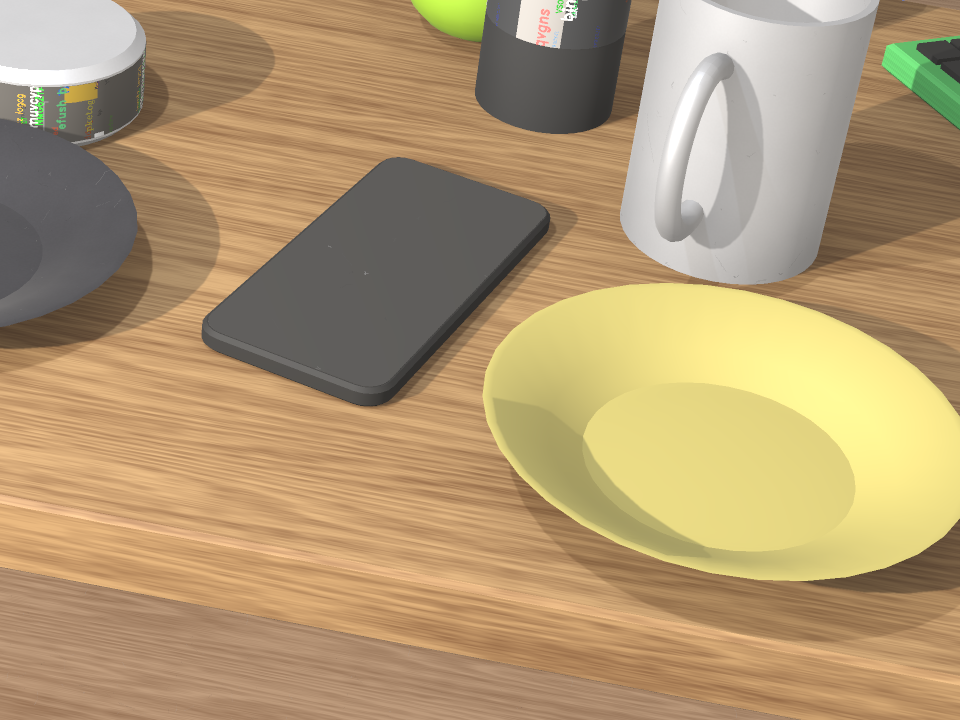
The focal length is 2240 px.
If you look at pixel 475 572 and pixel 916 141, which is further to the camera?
pixel 916 141

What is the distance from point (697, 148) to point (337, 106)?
0.178m

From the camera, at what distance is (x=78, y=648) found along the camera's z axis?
6.671 ft

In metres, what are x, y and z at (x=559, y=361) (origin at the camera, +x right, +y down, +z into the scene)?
(0.028, 0.001, 0.782)

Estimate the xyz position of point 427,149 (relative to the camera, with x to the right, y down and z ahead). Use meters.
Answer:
(-0.022, -0.087, 0.924)

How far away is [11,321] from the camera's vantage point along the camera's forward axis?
754mm

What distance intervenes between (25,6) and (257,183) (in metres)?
0.123

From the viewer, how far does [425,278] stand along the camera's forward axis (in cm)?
82.7

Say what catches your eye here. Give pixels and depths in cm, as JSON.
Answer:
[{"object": "phone", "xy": [377, 281], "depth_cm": 82.1}]

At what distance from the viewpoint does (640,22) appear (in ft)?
3.441

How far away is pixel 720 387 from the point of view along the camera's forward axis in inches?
31.48

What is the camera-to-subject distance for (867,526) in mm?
735

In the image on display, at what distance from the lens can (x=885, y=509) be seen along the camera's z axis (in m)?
0.743

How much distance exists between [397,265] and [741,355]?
13.1 cm

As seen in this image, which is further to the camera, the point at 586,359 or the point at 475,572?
the point at 586,359

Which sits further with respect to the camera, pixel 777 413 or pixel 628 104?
pixel 628 104

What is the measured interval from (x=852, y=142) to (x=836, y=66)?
157 mm

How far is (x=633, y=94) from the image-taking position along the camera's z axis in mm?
987
